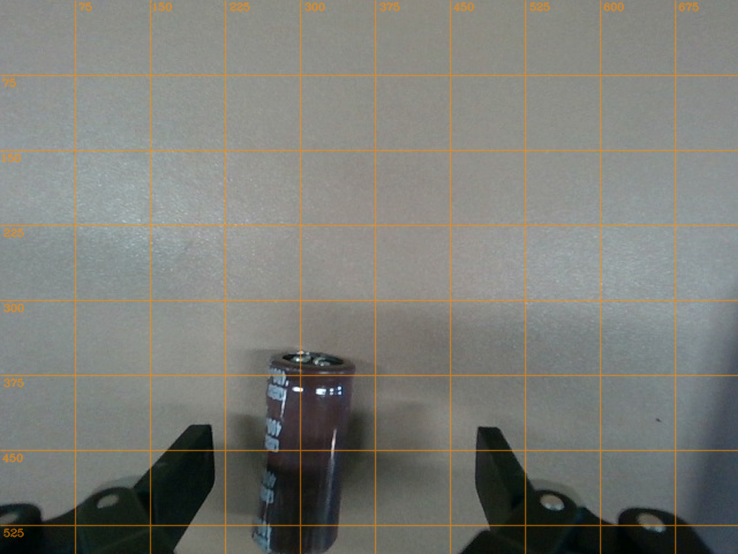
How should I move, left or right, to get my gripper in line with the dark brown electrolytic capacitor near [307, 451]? left
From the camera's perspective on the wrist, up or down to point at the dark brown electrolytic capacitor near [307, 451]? up
